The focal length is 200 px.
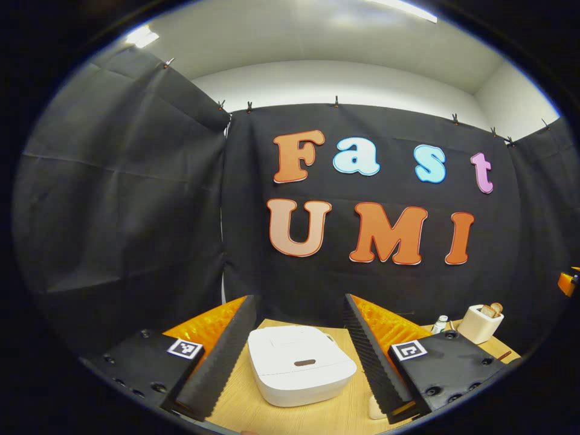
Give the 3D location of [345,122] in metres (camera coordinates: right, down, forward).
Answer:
(0.299, -0.596, 0.911)

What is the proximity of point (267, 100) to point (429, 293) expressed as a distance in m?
1.64

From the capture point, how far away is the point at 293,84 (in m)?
1.05

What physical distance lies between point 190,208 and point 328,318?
924 mm

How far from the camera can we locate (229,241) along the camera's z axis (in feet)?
3.49

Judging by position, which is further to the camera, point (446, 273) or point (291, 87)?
point (291, 87)

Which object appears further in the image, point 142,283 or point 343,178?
point 343,178

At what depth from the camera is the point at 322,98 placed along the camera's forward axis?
1007 millimetres

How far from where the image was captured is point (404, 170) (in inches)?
31.52

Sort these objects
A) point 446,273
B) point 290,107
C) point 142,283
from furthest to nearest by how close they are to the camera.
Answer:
point 290,107, point 446,273, point 142,283

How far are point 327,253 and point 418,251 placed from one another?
1.459 feet

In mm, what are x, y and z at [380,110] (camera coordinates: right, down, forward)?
(504, -698, 858)

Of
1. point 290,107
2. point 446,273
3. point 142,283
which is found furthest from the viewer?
point 290,107

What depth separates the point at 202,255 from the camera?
90.2cm

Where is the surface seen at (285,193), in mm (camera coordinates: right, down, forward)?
(-24, -142, 978)

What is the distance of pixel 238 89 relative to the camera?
1.13 m

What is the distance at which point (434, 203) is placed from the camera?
74.3cm

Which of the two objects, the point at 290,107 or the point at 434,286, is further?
the point at 290,107

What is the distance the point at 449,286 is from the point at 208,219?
1.33 m

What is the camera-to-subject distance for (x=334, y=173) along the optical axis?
904mm

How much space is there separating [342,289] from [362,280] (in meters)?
0.11

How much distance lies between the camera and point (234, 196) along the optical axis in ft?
3.50

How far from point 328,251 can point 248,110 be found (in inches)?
44.41
